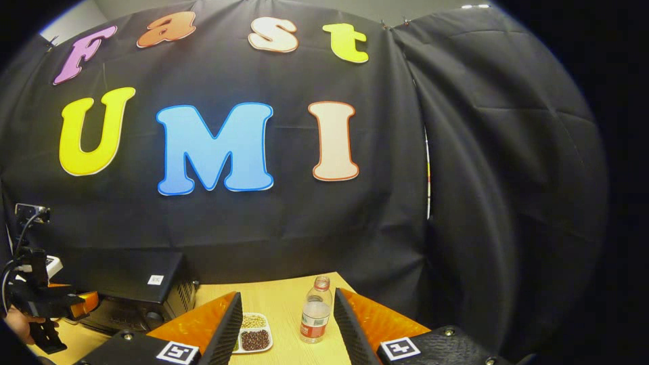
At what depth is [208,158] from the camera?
1.699ft

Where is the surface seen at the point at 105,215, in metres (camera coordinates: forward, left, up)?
(0.385, 0.643, -0.093)

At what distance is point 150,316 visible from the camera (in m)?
0.213

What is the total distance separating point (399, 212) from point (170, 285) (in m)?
0.721

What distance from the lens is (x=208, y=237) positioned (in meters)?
0.541

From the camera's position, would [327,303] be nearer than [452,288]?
Yes

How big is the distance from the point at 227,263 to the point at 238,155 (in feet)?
1.231

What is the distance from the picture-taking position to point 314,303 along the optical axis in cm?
34.9

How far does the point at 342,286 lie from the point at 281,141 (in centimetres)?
55.6

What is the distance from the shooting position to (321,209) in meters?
0.665

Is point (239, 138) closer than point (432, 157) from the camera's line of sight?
Yes

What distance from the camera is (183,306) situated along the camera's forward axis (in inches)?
13.27

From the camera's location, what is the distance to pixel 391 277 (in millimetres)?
734

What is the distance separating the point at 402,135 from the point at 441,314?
78.0 centimetres

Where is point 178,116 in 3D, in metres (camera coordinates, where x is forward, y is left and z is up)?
(0.471, 0.383, 0.220)

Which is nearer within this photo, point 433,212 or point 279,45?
point 279,45

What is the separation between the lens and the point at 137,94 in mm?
403

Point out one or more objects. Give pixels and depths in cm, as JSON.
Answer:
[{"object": "dish", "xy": [253, 334], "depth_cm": 35.7}, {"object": "oven", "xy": [132, 290], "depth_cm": 23.0}, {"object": "bottle", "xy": [315, 319], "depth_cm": 34.6}]
